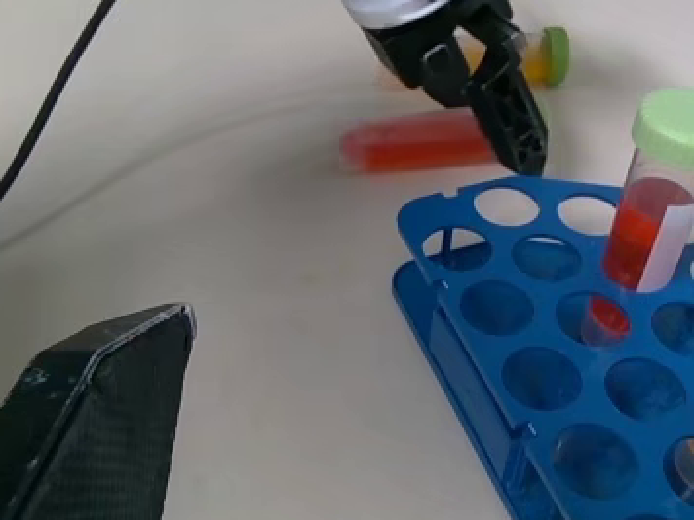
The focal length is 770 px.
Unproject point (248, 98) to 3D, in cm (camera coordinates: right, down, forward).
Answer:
(-5.8, -9.5, 45.9)

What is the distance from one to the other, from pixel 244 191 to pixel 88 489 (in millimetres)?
336

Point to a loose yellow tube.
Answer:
[540,51]

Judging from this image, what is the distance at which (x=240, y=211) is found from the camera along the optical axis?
1.279 ft

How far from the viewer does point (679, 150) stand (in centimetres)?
24.2

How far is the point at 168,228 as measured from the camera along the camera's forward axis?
38.1 centimetres

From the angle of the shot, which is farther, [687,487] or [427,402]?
[427,402]

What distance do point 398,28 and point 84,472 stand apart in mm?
299

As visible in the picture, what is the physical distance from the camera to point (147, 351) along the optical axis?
0.09 metres

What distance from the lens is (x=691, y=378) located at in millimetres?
261

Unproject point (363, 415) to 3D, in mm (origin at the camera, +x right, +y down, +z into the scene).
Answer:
(6, 62, 304)

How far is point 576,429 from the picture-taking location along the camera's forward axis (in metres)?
0.25

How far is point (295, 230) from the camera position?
37.9 cm

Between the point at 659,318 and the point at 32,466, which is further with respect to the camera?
the point at 659,318

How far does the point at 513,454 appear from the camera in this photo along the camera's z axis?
10.17 inches

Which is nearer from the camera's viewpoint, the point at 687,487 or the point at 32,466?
the point at 32,466

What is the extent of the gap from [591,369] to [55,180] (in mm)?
289

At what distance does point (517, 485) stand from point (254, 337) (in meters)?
0.13
